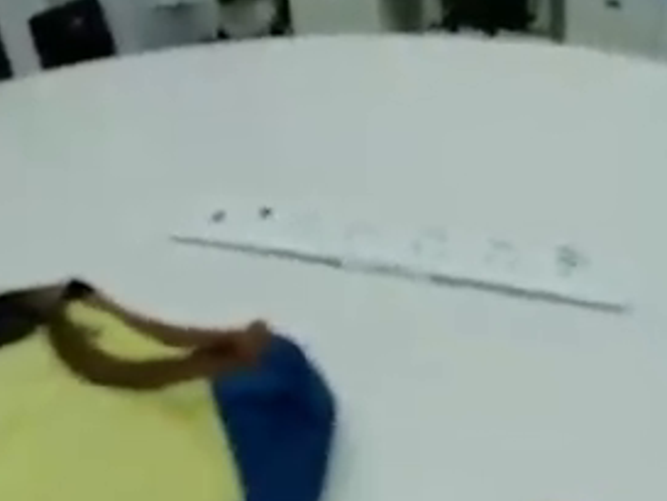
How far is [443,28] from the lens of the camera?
2.880 metres

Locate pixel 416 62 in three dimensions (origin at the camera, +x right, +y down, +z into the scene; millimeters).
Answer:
(123, -254, 666)

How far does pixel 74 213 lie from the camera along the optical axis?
15.66 inches

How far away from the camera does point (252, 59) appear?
2.557 feet

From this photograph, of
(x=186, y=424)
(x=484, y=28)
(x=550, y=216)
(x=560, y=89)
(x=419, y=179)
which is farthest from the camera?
(x=484, y=28)

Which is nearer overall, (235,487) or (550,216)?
(235,487)

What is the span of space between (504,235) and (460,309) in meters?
0.076

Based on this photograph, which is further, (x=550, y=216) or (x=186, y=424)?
(x=550, y=216)

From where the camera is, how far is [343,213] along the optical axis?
13.81 inches

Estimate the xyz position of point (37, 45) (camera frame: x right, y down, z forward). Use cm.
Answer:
(-147.4, -111.3, 219.2)

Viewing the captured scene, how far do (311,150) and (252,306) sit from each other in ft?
0.681

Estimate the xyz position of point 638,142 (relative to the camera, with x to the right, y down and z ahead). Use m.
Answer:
(0.298, -0.102, 0.421)

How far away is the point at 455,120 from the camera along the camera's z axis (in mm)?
479

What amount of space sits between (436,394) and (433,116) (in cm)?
34.2

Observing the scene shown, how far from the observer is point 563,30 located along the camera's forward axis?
1.881 metres

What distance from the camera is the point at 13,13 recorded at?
2299mm

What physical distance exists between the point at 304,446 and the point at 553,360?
128 millimetres

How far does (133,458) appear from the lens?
190mm

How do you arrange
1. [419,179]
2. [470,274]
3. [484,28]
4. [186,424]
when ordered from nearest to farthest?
[186,424], [470,274], [419,179], [484,28]

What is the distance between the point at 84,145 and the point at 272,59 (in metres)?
0.336

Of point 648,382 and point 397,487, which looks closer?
point 397,487

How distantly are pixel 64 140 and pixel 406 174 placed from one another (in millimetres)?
448

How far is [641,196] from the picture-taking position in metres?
0.345
